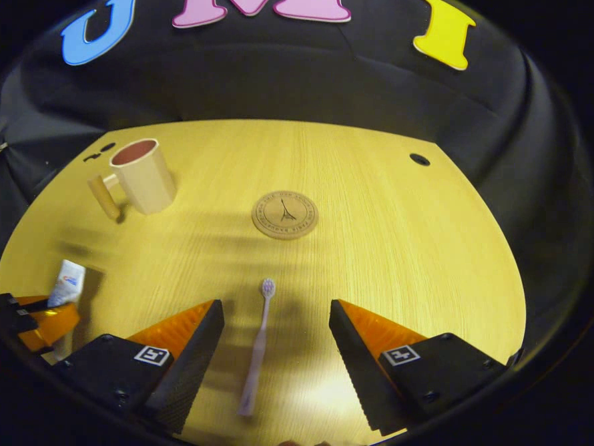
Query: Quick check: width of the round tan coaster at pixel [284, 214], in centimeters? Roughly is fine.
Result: It measures about 9cm.
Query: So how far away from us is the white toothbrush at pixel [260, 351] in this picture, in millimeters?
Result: Somewhere near 161mm.
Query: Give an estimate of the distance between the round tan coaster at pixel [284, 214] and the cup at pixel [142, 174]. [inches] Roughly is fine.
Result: They're about 8in apart.
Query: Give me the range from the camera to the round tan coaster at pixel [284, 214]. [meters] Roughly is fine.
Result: I'd estimate 0.29m.
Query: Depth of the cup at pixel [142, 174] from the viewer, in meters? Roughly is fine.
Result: I'd estimate 0.24m.
